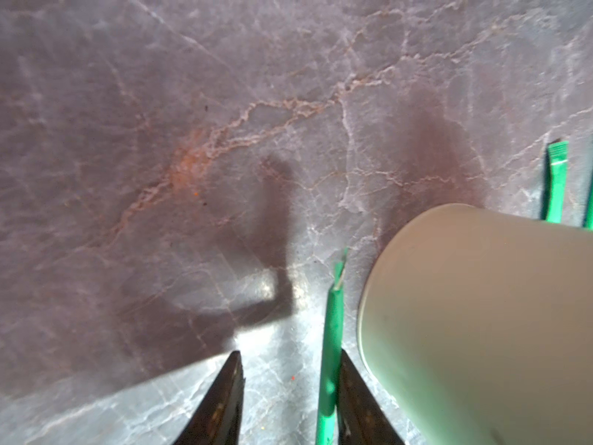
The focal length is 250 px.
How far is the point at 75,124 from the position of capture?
0.07m

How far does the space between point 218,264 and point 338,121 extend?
7.0 cm

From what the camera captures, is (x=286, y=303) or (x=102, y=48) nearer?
(x=102, y=48)

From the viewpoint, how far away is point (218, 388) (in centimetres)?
7.4

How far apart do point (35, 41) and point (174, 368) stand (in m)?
0.10

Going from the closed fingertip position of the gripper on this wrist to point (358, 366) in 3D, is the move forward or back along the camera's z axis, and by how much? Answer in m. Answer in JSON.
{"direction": "forward", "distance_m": 0.040}

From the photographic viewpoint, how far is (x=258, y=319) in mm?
105

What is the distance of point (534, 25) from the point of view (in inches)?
5.06

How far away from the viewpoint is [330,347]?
0.09 meters

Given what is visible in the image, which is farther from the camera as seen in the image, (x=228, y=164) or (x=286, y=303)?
(x=286, y=303)

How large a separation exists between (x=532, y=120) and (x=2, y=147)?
227 mm

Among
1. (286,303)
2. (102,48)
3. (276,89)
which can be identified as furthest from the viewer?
(286,303)

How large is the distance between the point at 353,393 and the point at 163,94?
0.332 ft

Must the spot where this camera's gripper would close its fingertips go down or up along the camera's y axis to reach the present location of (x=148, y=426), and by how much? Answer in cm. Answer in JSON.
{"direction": "down", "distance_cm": 2.5}

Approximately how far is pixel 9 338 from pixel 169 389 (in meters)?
0.05

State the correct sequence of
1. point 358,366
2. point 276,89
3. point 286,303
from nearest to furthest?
point 276,89
point 286,303
point 358,366

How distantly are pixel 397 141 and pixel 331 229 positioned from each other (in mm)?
47

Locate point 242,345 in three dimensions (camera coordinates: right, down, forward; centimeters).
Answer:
(-2.3, 4.8, 10.5)

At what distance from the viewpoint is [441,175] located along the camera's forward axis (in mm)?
127

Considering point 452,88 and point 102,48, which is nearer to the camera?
point 102,48

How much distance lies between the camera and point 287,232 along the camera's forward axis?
102 mm

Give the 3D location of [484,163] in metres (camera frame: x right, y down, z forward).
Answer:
(0.100, -0.030, 0.137)

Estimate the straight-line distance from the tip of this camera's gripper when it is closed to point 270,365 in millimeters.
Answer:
22

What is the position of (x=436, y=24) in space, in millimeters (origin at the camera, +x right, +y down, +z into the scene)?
(58, -78, 107)

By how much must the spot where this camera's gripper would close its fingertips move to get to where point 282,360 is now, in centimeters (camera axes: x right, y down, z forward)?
(-0.3, 0.9, 1.9)

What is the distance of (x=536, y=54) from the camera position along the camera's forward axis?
13.3cm

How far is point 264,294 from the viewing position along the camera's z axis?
0.10 metres
